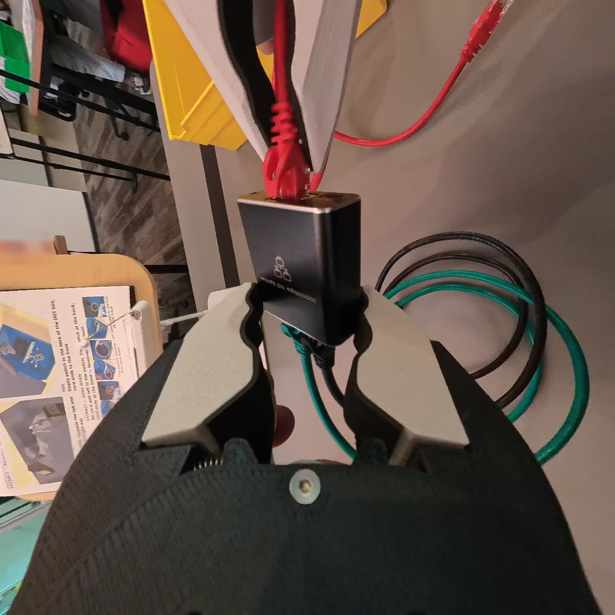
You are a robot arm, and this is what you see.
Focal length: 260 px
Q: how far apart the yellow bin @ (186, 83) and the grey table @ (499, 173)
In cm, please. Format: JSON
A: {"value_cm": 42.8}
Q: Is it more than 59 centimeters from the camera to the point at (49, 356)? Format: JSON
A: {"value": false}
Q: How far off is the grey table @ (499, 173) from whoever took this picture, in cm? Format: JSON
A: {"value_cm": 21.3}
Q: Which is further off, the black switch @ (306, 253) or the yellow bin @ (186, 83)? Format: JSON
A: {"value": "yellow bin"}
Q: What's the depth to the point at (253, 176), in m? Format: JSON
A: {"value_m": 0.407}
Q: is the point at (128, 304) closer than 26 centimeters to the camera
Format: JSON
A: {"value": false}
